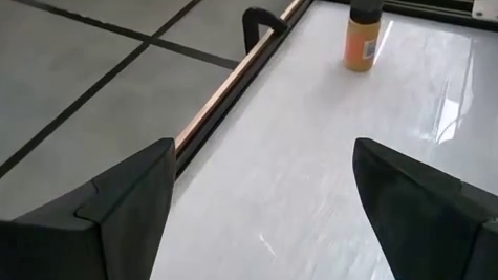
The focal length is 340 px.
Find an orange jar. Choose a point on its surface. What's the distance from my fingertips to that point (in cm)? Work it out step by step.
Where the fingertips would meet: pixel (268, 156), depth ~ 11.0 cm
Orange jar: pixel (366, 4), depth ~ 48.8 cm
Ahead = object depth - fingertip depth = 48.8 - 11.0 = 37.8 cm
Right of the fingertips ~ 17.6 cm
Down from the fingertips ~ -15.1 cm
Total distance = sqrt(ahead**2 + right**2 + down**2) = sqrt(37.8**2 + 17.6**2 + (-15.1)**2) = 44.3 cm
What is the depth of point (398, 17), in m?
0.640
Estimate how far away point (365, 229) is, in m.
0.375
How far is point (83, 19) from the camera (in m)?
2.648
